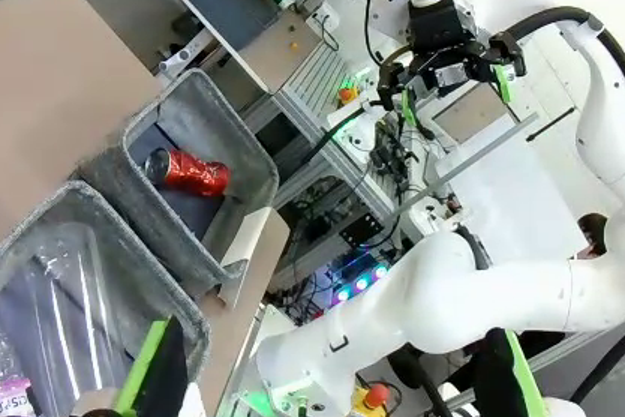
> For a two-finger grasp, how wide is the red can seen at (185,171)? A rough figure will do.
About 6 cm.
